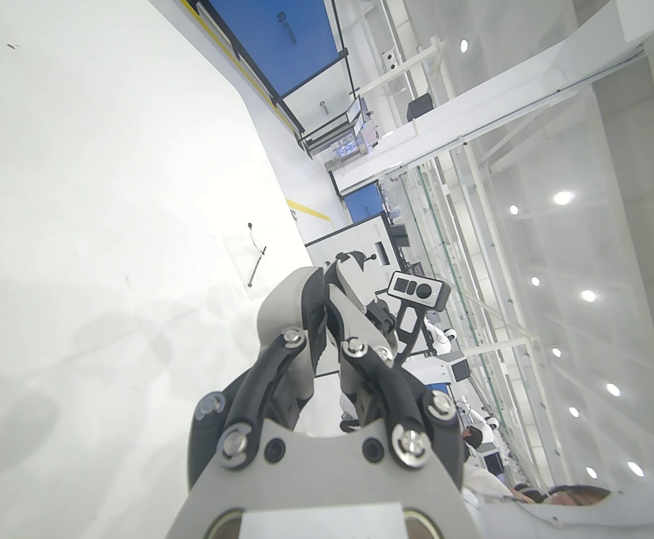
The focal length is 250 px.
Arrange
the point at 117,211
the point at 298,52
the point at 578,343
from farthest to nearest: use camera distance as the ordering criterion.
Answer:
the point at 578,343 → the point at 298,52 → the point at 117,211

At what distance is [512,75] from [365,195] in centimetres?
246.2

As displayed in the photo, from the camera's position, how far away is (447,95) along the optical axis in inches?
158.61

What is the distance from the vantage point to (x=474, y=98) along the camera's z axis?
9.405ft

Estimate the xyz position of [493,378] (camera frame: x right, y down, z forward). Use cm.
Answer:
(323.1, 212.3, 436.8)

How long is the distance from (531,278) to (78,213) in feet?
16.475

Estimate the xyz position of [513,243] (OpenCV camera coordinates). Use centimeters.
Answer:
(312.8, -42.8, 394.9)

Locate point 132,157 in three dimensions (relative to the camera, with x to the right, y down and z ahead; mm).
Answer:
(-187, -108, 229)

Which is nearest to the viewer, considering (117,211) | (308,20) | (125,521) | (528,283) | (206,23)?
(125,521)

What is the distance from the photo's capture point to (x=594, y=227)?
2.601 meters

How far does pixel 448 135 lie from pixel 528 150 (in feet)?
3.701

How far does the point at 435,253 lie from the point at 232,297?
201.33 inches

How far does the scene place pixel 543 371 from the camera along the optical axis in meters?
3.993

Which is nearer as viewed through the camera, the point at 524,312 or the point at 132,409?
the point at 132,409

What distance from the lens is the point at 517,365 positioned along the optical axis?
4.198 meters

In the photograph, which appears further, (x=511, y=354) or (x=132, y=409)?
(x=511, y=354)

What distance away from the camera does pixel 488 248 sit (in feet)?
13.928

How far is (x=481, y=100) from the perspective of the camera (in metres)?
2.831

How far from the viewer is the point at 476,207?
424.1cm

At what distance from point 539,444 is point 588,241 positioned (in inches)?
156.85

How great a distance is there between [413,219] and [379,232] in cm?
410.1

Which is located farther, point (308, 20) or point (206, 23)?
point (308, 20)

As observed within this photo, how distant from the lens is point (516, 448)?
13.089ft
